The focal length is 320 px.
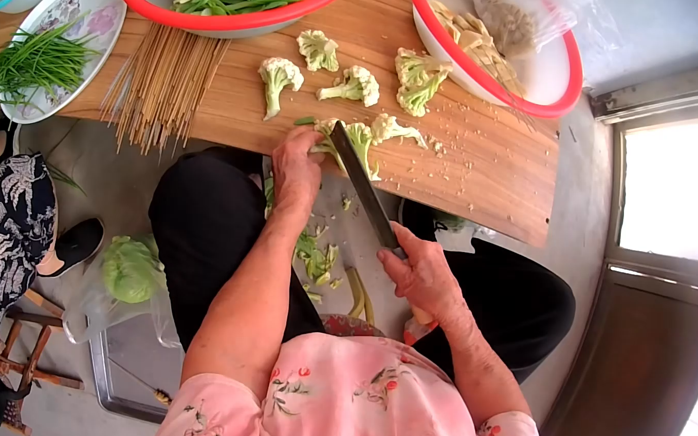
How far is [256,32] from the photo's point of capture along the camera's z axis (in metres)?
0.419

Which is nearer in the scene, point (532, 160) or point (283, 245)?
point (283, 245)

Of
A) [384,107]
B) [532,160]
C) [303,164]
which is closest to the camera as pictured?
[303,164]

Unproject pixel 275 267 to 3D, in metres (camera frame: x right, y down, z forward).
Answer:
(-0.077, 0.051, 0.322)

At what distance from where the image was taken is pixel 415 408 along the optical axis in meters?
0.245

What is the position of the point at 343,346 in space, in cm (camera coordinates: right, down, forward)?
(-0.3, 13.5, 31.7)

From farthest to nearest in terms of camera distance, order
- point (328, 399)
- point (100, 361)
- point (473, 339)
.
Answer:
point (100, 361) > point (473, 339) > point (328, 399)

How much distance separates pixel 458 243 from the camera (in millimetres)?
853

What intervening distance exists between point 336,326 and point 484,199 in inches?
13.00

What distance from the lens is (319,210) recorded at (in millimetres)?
763

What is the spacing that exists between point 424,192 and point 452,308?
8.85 inches

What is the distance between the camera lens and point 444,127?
501 mm

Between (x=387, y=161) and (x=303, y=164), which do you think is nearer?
(x=303, y=164)

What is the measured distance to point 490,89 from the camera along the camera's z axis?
15.19 inches

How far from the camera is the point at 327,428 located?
0.664 ft

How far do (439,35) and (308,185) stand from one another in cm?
28.3

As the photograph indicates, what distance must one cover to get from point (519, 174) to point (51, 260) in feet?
3.462

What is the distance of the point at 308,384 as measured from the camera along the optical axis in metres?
0.257

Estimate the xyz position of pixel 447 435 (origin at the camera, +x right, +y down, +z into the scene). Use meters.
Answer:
(0.095, 0.184, 0.218)

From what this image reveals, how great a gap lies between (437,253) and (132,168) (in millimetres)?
743

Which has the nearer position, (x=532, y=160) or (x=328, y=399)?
(x=328, y=399)

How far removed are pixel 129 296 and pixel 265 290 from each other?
46.8 cm

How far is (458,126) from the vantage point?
507 millimetres
